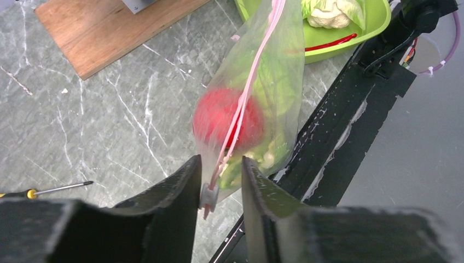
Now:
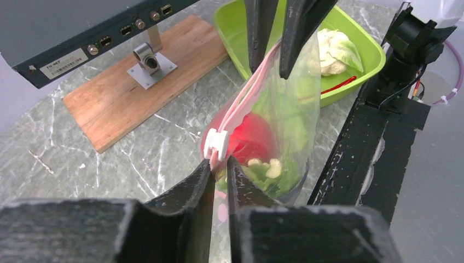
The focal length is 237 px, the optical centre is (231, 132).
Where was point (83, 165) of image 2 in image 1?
[66, 90]
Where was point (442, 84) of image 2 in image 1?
[434, 54]
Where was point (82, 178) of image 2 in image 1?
[65, 104]
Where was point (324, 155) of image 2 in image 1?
[309, 110]
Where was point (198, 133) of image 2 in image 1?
[189, 71]
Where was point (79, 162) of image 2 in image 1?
[60, 86]
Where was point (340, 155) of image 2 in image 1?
[324, 112]
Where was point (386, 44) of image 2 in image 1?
[394, 1]
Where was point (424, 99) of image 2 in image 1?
[412, 67]
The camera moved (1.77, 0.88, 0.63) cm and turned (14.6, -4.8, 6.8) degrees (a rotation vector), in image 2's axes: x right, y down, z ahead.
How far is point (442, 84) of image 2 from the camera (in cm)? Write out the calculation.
In image 1: (434, 54)
Lens distortion: small
Without the rotation = (434, 54) rotated by (-14.6, 4.8, -6.8) degrees = (449, 89)
Shift in x = 449 - 442 = 7 px, too small to triangulate
Estimated depth ≈ 49.3 cm
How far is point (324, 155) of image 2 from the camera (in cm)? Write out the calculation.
In image 1: (309, 110)
Lens distortion: small
Without the rotation = (309, 110) rotated by (-14.6, 4.8, -6.8) degrees = (332, 160)
Shift in x = 332 - 324 = 8 px, too small to triangulate
Estimated depth ≈ 44.7 cm
